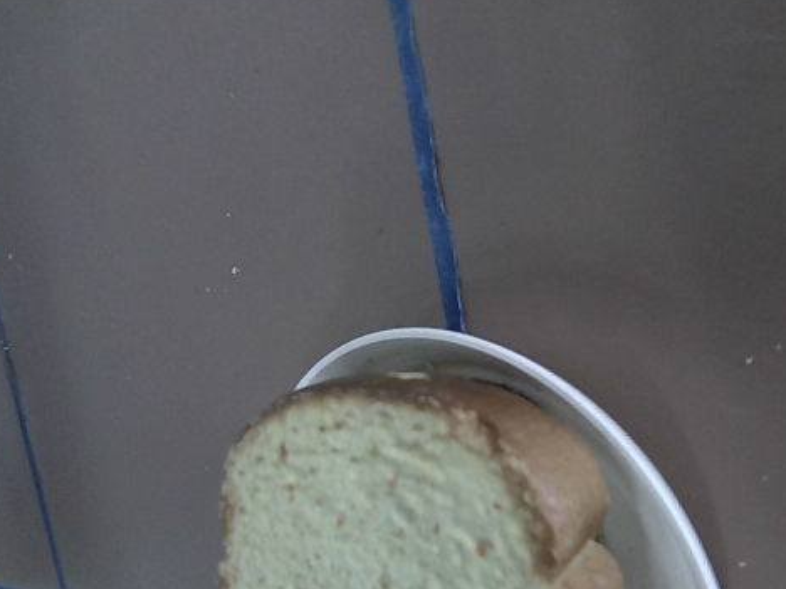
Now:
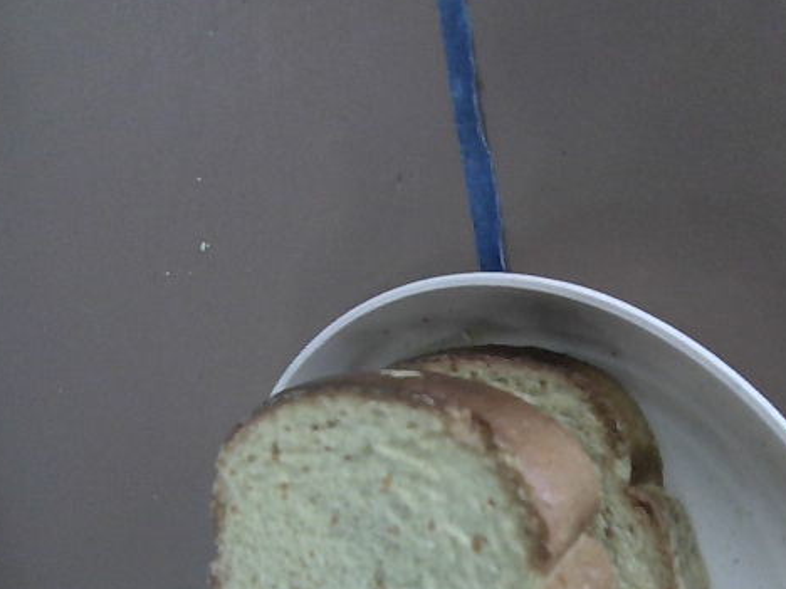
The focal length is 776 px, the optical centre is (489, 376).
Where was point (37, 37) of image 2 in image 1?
[93, 81]
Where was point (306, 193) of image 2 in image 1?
[311, 235]
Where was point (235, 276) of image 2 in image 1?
[260, 297]
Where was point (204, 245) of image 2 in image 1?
[234, 270]
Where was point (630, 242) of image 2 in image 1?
[552, 298]
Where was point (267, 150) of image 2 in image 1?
[280, 197]
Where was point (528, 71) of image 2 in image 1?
[474, 154]
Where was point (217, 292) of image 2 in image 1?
[246, 309]
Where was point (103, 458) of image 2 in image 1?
[164, 436]
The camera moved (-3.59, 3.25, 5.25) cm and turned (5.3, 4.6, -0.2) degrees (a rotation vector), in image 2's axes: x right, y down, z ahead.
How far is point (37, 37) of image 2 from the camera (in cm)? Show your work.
Same point in image 1: (93, 81)
Lens distortion: small
Corrected for the turn = (93, 81) rotated by (-5.3, -4.6, 0.2) degrees = (26, 148)
Shift in y = 148 - 37 = 111 px
Pixels from centre = 148 - 376 = -228 px
Depth = (focal length × move down - pixels from centre × move ahead) / shift = (776 × 3.25 - (-228) × 5.25) / 111 = (2522 - (-1197)) / 111 = 3719 / 111 = 33.5 cm
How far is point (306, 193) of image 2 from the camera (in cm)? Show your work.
Same point in image 1: (311, 235)
Lens distortion: small
Corrected for the turn = (311, 235) rotated by (-5.3, -4.6, 0.2) degrees = (247, 305)
Shift in y = 305 - 193 = 112 px
Pixels from centre = 305 - 376 = -71 px
Depth = (focal length × move down - pixels from centre × move ahead) / shift = (776 × 3.25 - (-71) × 5.25) / 112 = (2522 - (-372.75)) / 112 = 2894.75 / 112 = 25.8 cm
